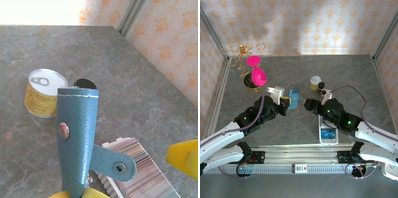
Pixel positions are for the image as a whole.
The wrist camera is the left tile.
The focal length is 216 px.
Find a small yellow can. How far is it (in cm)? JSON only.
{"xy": [45, 92], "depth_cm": 38.8}
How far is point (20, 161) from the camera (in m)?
0.356
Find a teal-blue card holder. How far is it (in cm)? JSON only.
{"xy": [77, 135], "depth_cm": 7.8}
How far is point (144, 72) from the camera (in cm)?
68.4
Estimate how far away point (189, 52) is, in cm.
69.3
